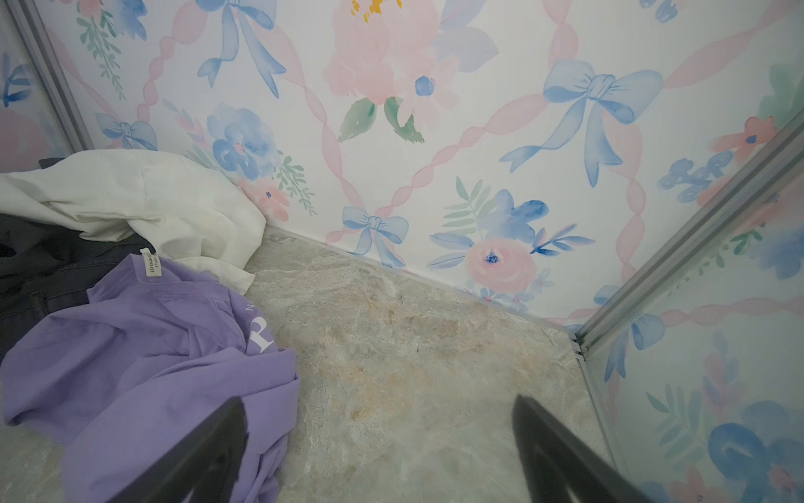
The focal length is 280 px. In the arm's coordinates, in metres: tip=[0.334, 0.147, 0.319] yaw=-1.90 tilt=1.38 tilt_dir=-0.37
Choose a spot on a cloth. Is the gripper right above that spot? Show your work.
Cloth: at (121, 371)
Where the gripper would land: below the image
Gap right in the image ≈ -0.265 m
Gap up in the image ≈ 0.153 m
Image right, in the arm's axes = (cos(yaw), sin(yaw)) = (cos(-1.90), sin(-1.90)) = (-0.323, -0.946)
Image up, in the arm's axes = (-sin(yaw), cos(yaw)) = (0.946, -0.323)
Move = gap right × image right + gap up × image up = -0.265 × (-0.323, -0.946) + 0.153 × (0.946, -0.323) = (0.230, 0.201) m
New position = tip + move = (0.334, 0.147) + (0.230, 0.201) = (0.564, 0.348) m
Length of the move = √(0.230² + 0.201²) = 0.305 m
Lined up (within 0.02 m)? 0.305 ≥ 0.02, so no
